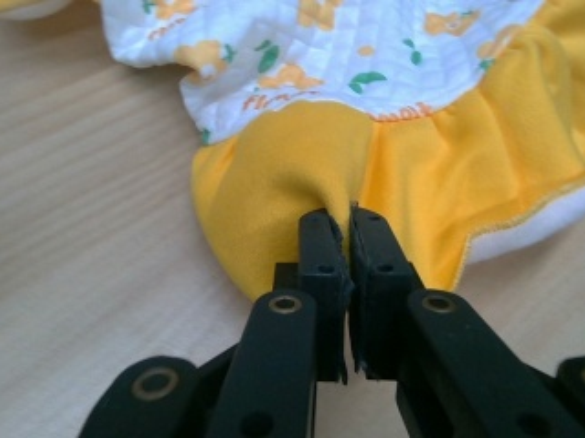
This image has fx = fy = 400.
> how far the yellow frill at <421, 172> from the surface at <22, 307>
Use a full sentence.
A string stretched from the yellow frill at <421, 172> to the surface at <22, 307> would measure 14.2 centimeters.
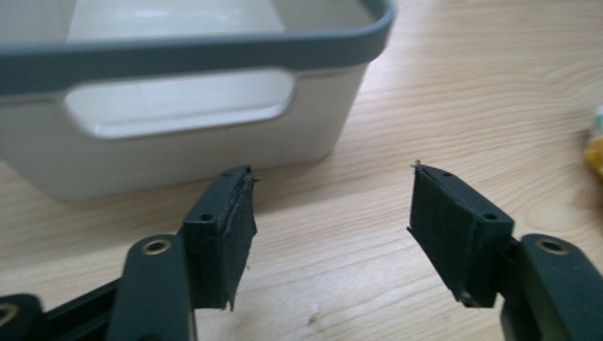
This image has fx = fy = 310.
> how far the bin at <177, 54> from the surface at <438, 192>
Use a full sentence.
A string stretched from the bin at <177, 54> to the surface at <438, 192> would measure 9.8 centimeters.
